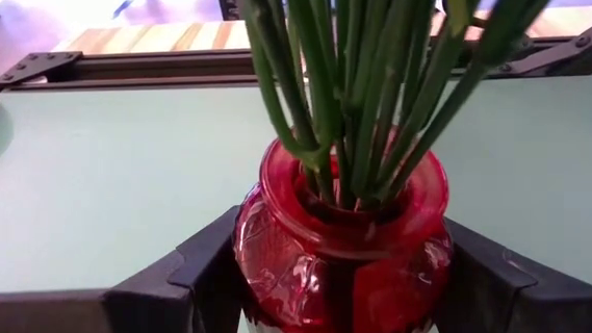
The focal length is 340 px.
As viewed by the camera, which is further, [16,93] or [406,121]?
[16,93]

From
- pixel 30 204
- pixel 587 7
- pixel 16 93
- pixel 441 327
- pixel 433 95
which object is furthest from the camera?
pixel 16 93

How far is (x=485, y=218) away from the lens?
188mm

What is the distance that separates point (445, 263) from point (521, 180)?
16.5 centimetres

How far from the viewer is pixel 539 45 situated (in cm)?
26.9

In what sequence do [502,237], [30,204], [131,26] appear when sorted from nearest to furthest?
1. [502,237]
2. [30,204]
3. [131,26]

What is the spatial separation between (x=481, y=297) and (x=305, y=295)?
0.116ft

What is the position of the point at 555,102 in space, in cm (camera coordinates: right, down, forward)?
(19.0, -4.7, 24.1)

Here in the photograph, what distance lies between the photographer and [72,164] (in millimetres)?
251

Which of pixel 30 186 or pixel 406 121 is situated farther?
pixel 30 186

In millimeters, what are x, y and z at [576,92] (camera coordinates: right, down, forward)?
(210, -56, 246)

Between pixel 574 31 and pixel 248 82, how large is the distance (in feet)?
0.89

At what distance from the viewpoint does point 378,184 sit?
0.07m

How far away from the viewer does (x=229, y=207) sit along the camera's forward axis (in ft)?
0.69

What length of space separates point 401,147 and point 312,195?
0.069ft

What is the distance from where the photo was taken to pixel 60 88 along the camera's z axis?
31.3 cm

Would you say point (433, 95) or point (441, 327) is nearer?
point (433, 95)

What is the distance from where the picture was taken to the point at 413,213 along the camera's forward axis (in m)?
0.07

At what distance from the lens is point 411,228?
68mm

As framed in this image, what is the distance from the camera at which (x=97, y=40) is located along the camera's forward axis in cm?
36.8

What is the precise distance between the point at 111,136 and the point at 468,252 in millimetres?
270

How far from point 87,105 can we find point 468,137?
31.0 cm

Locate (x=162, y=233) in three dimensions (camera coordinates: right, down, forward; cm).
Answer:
(-8.0, 4.0, 20.3)
